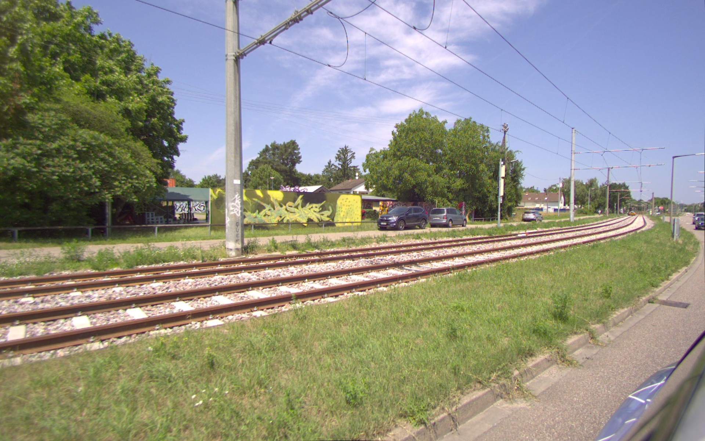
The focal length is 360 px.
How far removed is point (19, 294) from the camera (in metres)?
6.12

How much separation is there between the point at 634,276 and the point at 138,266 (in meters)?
11.5

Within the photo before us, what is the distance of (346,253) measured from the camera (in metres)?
12.8

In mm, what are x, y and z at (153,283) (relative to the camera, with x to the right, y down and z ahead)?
(-3906, 1296, 7340)

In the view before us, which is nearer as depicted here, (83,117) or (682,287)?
(682,287)

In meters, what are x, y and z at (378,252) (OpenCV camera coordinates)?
(1.00, 1.11, 11.80)

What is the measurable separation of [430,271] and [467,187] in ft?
121

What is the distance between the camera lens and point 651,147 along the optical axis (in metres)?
35.2

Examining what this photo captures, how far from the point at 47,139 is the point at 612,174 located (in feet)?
309

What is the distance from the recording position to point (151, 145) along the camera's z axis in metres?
28.2

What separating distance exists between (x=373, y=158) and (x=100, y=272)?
42.6 m

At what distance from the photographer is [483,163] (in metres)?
41.9

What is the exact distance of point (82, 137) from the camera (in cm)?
1485

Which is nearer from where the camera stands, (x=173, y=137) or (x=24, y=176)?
(x=24, y=176)

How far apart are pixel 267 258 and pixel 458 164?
3598cm

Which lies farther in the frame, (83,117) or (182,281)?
(83,117)

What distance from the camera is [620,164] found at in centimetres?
3690

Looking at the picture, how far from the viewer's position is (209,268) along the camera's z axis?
9.63 meters

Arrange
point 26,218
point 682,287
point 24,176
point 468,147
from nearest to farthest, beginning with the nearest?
point 682,287 → point 24,176 → point 26,218 → point 468,147

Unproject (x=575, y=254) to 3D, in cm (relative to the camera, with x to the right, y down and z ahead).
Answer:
(628, 101, 1005)

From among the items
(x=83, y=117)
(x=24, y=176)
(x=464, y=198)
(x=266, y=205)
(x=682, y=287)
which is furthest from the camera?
(x=464, y=198)

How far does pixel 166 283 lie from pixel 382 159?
41.8 metres

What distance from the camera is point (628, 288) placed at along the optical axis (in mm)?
6704
